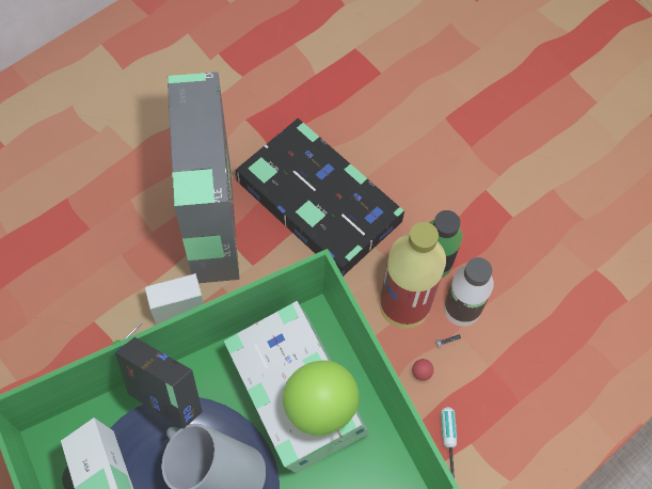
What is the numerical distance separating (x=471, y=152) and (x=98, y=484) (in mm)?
640

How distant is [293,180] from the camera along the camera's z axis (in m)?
1.20

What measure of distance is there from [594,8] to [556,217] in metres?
0.35

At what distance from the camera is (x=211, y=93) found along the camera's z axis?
1041mm

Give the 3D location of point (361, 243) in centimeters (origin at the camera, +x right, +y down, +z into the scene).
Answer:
(4.3, -0.1, 116.5)

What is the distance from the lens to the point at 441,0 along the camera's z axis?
1370 millimetres

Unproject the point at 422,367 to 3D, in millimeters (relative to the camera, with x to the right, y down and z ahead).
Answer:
(113, 145, 1107)

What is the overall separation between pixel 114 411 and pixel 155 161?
337 millimetres

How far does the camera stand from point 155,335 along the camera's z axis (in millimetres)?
1030

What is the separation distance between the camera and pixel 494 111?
4.237 ft

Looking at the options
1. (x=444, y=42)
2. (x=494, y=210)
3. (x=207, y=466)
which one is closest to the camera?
(x=207, y=466)

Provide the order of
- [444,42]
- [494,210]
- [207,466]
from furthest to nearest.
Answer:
[444,42] → [494,210] → [207,466]

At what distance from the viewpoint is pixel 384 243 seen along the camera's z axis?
120.2 cm

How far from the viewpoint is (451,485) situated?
3.139 feet

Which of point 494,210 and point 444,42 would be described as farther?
point 444,42

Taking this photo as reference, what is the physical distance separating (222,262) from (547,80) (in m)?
0.54

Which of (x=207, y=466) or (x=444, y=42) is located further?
(x=444, y=42)

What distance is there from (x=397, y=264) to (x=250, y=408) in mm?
250

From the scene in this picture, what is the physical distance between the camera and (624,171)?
125.7cm

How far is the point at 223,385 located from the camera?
43.87 inches

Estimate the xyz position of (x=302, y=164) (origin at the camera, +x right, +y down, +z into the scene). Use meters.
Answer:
(-0.030, -0.102, 1.210)

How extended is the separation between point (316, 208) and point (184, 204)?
24.3 cm

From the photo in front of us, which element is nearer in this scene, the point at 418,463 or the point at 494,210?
the point at 418,463
